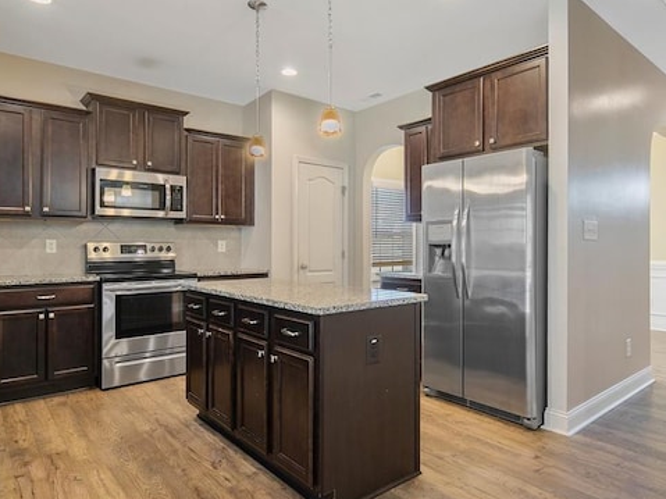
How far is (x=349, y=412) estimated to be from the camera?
2.12 m

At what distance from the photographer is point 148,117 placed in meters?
4.61

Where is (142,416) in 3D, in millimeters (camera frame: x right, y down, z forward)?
(-1324, 1173, 3417)

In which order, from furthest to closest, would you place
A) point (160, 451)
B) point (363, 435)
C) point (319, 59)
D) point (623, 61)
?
1. point (319, 59)
2. point (623, 61)
3. point (160, 451)
4. point (363, 435)

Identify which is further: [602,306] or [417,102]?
[417,102]

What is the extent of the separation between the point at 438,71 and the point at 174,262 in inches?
130

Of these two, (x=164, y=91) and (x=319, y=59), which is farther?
(x=164, y=91)

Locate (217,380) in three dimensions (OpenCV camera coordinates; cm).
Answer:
(-69, 80, 292)

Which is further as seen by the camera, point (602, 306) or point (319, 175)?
point (319, 175)

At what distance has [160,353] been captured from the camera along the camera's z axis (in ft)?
14.3

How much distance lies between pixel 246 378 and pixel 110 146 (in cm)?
289

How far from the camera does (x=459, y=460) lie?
8.33 ft

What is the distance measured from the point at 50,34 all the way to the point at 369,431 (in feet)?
12.6

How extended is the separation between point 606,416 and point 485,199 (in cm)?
175

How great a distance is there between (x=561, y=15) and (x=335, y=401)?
2.73 metres

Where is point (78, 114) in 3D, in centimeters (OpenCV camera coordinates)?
(-220, -118, 431)

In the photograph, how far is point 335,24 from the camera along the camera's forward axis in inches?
139

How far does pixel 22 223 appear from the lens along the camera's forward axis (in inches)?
171

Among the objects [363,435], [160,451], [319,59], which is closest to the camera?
[363,435]

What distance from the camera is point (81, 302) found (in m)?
4.06

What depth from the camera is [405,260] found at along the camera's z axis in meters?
7.37

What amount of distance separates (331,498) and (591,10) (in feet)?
11.2

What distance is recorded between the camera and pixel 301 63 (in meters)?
4.30
